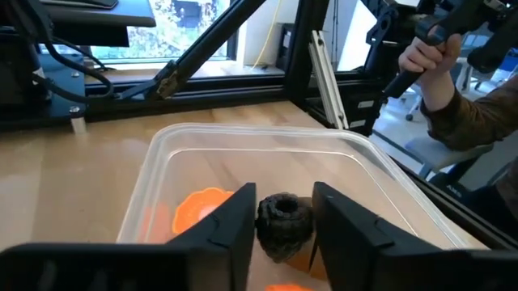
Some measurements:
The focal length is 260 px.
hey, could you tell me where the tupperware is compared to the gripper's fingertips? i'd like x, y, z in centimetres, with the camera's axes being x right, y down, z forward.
-7.2, -1.0, 5.3
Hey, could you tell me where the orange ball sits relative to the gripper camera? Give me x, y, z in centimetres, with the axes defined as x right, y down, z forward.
-4.1, 4.2, 18.4
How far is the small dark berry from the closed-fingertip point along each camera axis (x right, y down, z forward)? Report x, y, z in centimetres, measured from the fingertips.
-0.2, 0.9, -1.5
